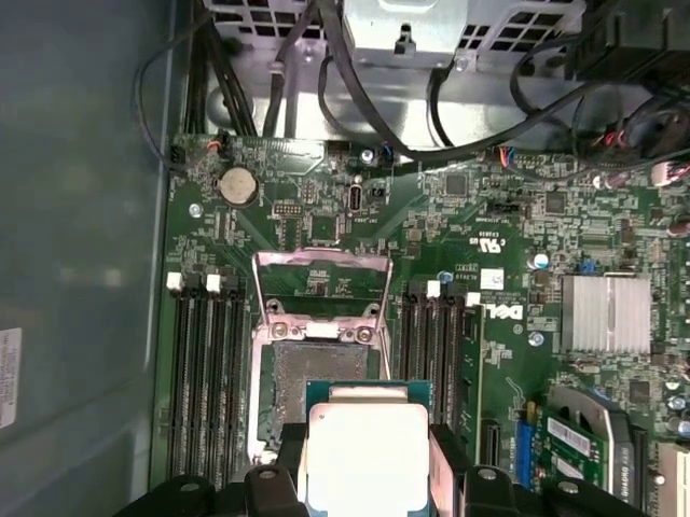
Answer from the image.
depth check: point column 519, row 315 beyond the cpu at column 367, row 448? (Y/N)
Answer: Y.
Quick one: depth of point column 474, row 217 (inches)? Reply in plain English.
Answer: Along the camera's viewing axis, point column 474, row 217 is 9.6 in out.
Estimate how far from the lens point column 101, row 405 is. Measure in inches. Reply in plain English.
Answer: Relative to the camera, point column 101, row 405 sits at a depth of 7.3 in.
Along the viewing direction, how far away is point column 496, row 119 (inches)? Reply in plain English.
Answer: The camera sees point column 496, row 119 at a depth of 10.3 in.
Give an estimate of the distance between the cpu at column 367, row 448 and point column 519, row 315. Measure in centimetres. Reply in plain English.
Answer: The 3D distance between the cpu at column 367, row 448 and point column 519, row 315 comes to 13.5 cm.
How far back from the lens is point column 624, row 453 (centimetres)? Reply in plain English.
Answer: The camera is separated from point column 624, row 453 by 17.0 cm.
